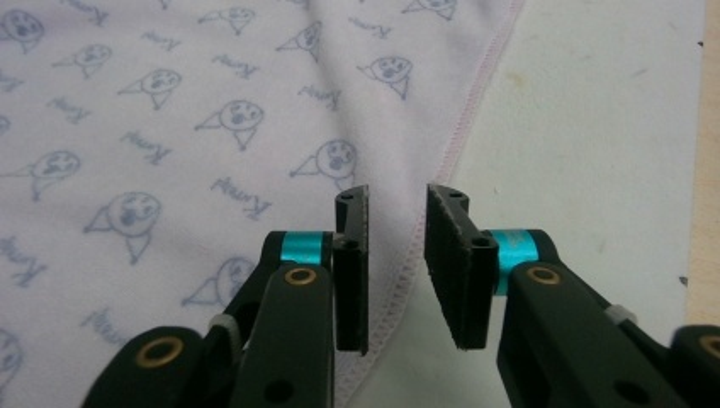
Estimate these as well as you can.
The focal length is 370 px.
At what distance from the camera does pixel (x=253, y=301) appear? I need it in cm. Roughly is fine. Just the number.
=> 7
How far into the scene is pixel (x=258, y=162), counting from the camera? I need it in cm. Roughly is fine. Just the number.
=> 15
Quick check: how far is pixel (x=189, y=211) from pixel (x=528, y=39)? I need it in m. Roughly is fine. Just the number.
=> 0.18
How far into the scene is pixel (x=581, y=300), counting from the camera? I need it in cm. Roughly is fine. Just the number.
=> 6
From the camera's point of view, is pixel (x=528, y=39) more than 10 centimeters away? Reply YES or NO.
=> YES
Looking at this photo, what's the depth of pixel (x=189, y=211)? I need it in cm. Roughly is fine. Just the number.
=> 14
